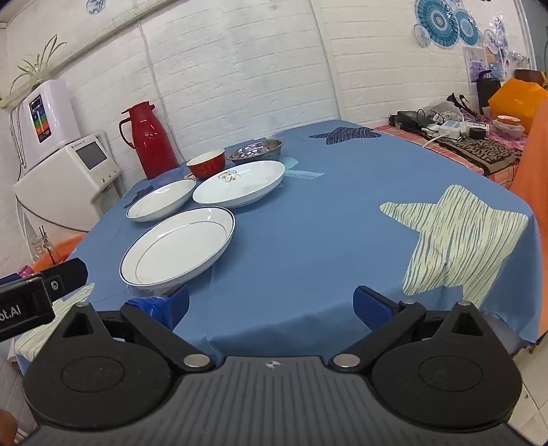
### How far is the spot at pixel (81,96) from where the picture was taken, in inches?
Depth: 29.8 inches.

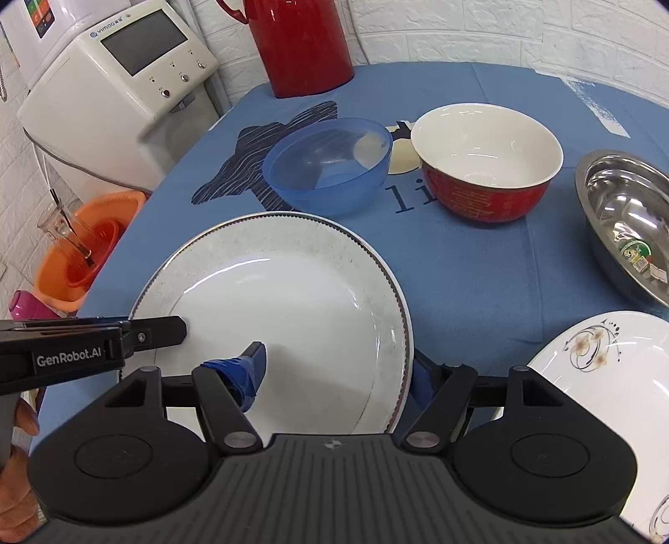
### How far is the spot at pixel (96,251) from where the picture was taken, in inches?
Depth: 20.6 inches.

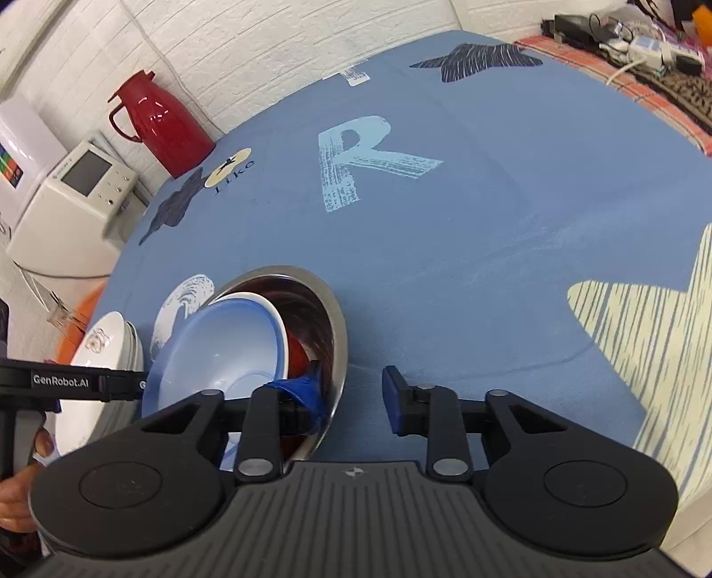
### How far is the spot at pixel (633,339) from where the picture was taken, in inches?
Depth: 5.0 inches.

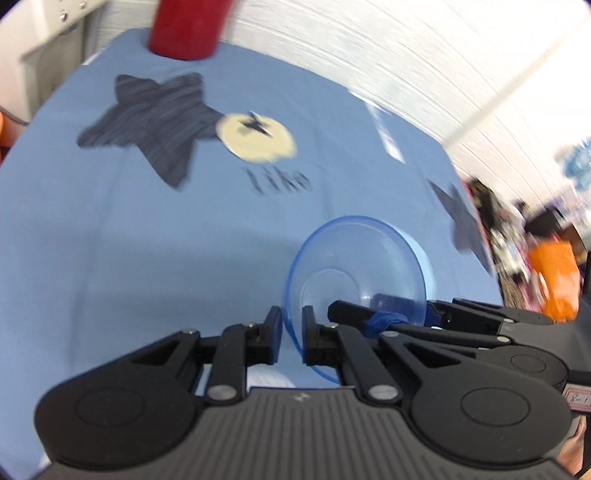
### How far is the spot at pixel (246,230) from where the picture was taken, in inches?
Depth: 10.9 inches.

